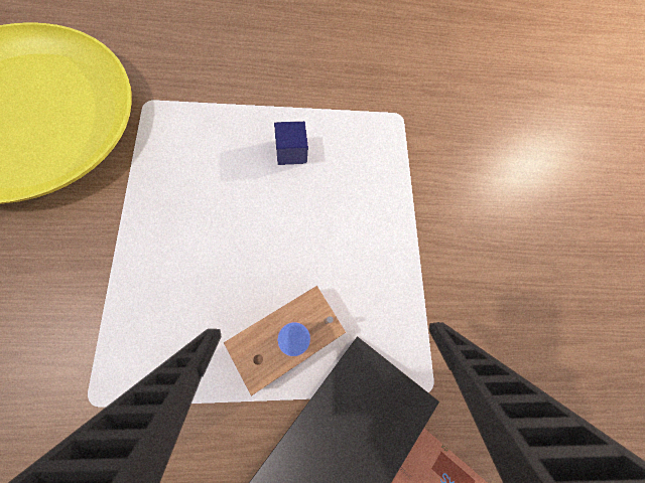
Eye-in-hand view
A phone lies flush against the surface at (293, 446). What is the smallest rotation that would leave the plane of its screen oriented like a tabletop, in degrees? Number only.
15
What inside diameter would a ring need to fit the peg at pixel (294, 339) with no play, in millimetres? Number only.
21
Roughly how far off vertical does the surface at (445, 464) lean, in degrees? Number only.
90
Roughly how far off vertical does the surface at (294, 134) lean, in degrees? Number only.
90
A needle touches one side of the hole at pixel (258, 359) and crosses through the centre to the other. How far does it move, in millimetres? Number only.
7
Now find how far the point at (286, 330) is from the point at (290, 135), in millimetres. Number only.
174
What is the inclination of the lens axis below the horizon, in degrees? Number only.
72
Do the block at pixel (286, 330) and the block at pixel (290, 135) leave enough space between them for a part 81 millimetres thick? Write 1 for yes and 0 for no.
1
